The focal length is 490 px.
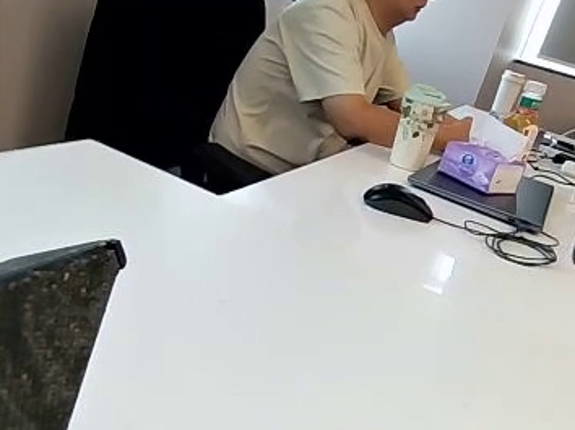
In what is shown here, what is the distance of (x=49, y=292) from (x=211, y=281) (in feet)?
1.272

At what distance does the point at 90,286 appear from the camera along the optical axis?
87 mm

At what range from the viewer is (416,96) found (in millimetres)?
885

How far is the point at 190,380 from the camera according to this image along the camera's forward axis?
34.5 cm

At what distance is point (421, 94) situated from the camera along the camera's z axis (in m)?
0.898

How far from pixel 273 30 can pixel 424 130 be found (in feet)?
1.484

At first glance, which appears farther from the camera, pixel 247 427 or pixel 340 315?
pixel 340 315

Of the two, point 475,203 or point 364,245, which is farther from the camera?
point 475,203

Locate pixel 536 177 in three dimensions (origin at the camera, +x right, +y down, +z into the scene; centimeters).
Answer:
(56.1, -8.4, 106.3)

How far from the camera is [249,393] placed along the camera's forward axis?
343mm

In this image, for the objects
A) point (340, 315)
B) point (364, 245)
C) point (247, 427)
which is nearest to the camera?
point (247, 427)

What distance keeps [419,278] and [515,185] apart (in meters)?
0.439

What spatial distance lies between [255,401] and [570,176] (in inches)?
42.97

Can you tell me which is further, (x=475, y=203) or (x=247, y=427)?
(x=475, y=203)

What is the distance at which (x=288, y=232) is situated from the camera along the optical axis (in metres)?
0.582

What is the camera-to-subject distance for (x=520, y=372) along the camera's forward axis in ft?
1.385

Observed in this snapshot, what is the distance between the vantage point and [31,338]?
7.2cm

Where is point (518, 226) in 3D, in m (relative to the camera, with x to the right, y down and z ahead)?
(0.368, 0.018, 0.751)

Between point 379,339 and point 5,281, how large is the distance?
1.278 feet

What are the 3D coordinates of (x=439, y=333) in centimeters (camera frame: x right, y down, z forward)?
(14.4, 11.3, 45.3)

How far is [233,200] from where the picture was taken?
635 millimetres

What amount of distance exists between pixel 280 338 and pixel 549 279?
1.326ft

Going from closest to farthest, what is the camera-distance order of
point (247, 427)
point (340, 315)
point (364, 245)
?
point (247, 427), point (340, 315), point (364, 245)
